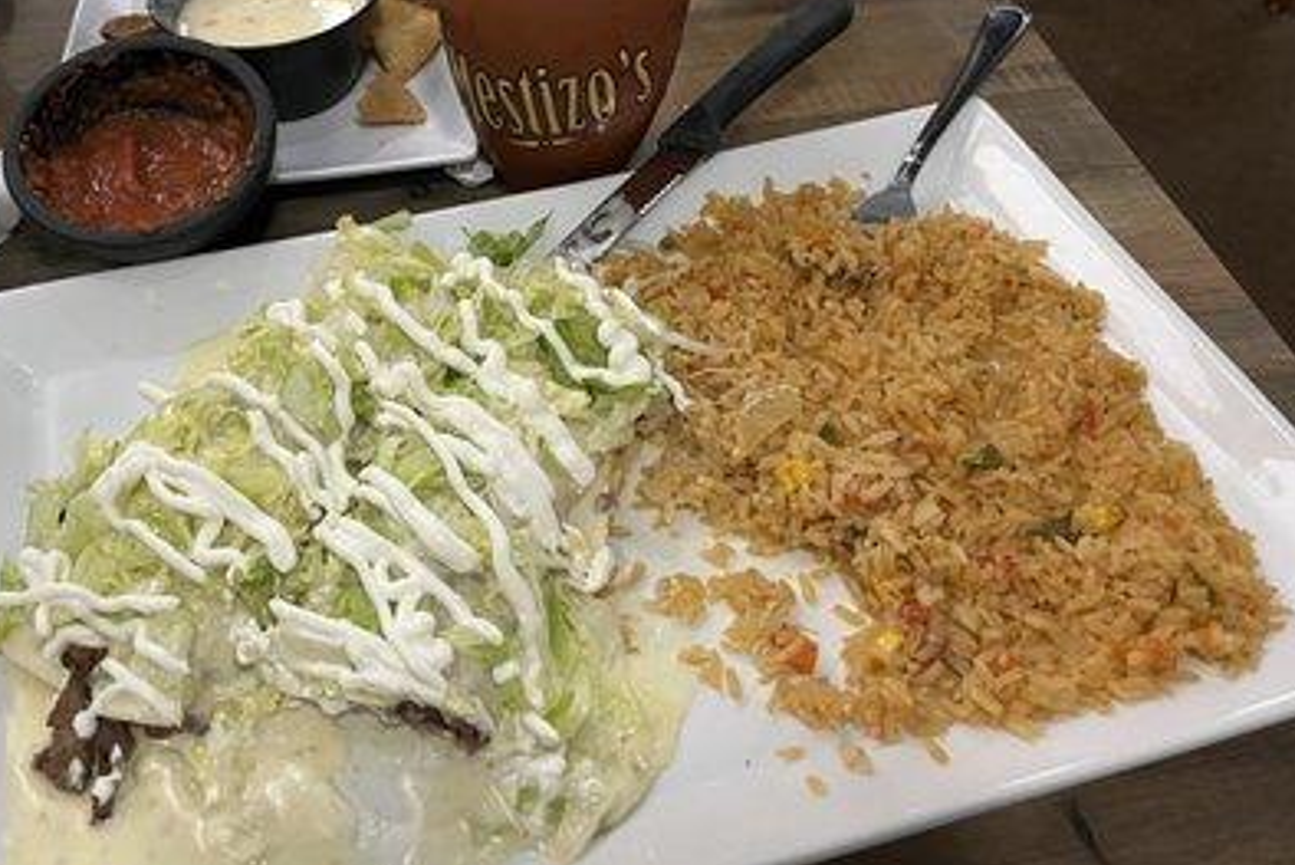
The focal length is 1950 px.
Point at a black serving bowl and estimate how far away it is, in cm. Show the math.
Pixel: (119, 93)
Edges: (8, 139), (274, 136)
Span in the image = √((274 − 8)² + (139 − 136)²) = 266 px
Physical span ≈ 9.5 cm
Depth = focal length × physical span ÷ span in the image = 1950 × 9.5 ÷ 266 = 69.6 cm
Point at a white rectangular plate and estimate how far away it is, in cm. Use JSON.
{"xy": [330, 126], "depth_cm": 74.0}
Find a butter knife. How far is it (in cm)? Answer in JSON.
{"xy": [708, 126], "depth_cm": 69.5}
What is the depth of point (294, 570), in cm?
56.7
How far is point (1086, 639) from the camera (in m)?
0.544
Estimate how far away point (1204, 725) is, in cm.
51.7
